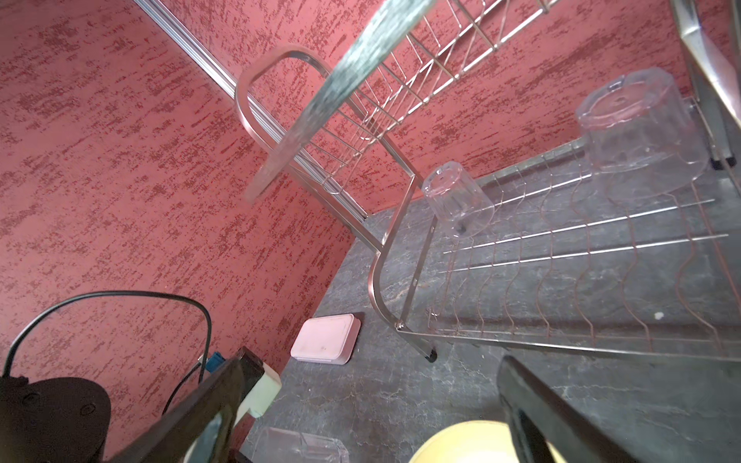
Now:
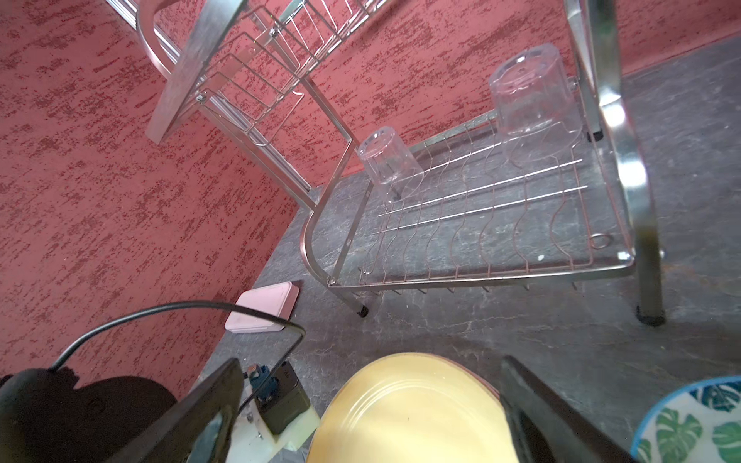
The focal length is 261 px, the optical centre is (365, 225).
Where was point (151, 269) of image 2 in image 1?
[229, 296]
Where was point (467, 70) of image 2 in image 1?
[540, 94]
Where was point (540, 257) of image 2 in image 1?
[657, 315]
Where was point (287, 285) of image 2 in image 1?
[349, 317]
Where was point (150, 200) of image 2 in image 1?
[230, 233]
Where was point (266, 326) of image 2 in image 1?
[330, 359]
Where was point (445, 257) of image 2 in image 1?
[526, 302]
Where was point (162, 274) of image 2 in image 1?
[238, 300]
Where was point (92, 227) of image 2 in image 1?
[186, 259]
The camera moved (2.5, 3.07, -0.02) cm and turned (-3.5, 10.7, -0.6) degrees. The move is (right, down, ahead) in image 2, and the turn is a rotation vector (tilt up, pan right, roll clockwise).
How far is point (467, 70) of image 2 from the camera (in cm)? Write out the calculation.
Same point in image 1: (540, 94)
Lens distortion: small, but non-square pixels can throw off triangulation
Depth ≈ 46.4 cm
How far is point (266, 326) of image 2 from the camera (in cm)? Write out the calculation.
Same point in image 1: (330, 359)
Lens distortion: small, but non-square pixels can throw off triangulation
Depth ≈ 50.4 cm
